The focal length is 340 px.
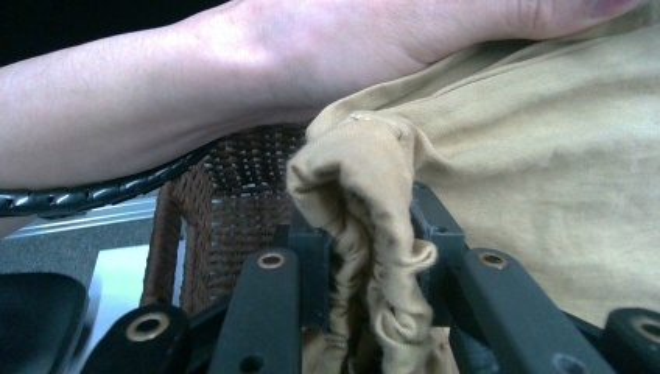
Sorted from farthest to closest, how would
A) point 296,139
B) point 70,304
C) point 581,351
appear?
point 296,139, point 70,304, point 581,351

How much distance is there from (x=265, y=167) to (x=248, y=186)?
33 millimetres

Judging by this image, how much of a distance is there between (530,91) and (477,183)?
0.034 meters

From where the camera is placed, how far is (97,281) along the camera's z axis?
1.049 feet

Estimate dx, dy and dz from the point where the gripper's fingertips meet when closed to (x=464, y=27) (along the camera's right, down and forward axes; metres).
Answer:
(0.038, -0.061, 0.003)

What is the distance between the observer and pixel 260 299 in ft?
0.203

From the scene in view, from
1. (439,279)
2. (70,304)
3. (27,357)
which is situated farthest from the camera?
(70,304)

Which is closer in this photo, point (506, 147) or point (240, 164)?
point (506, 147)

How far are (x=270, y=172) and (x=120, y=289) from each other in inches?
7.17

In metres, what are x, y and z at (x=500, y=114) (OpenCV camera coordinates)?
(0.057, -0.024, 0.113)

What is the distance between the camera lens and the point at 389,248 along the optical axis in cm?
7.2

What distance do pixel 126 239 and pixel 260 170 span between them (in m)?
0.969

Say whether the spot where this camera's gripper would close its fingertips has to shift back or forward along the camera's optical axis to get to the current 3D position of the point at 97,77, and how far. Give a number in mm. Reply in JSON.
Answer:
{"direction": "forward", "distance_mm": 43}

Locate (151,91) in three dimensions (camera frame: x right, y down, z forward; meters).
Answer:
(-0.082, -0.044, 0.155)

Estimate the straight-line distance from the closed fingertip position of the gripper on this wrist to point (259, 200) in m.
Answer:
0.283

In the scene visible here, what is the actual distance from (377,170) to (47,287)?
30.4 centimetres

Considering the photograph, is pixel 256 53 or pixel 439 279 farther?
pixel 256 53

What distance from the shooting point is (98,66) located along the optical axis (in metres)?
0.156

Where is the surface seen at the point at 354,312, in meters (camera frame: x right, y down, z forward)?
(0.006, 0.032, 0.087)

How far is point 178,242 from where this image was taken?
0.797 ft

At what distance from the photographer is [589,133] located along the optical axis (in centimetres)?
11.2

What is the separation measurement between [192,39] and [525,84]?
134 mm

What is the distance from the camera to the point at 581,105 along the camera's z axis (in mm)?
112

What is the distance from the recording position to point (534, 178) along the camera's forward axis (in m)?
0.120

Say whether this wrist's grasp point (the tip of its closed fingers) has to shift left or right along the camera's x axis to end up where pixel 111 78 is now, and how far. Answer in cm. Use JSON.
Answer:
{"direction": "left", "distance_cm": 10.9}

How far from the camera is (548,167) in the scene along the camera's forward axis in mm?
117

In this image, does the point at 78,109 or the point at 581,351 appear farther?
the point at 78,109
